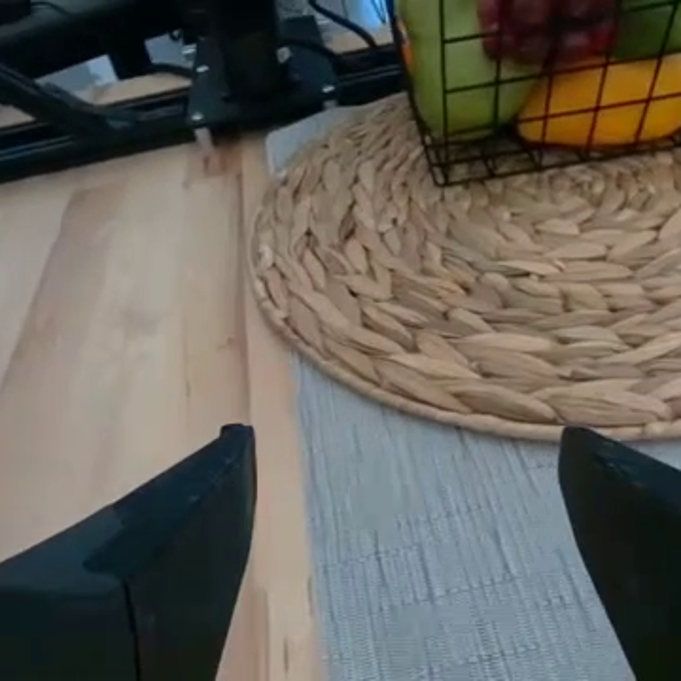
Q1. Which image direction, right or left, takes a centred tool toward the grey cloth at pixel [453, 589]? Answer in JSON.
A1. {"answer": "right"}

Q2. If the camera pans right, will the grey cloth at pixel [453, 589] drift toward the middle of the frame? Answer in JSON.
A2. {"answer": "yes"}

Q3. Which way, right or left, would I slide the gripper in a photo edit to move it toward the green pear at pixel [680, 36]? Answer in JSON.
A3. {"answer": "right"}

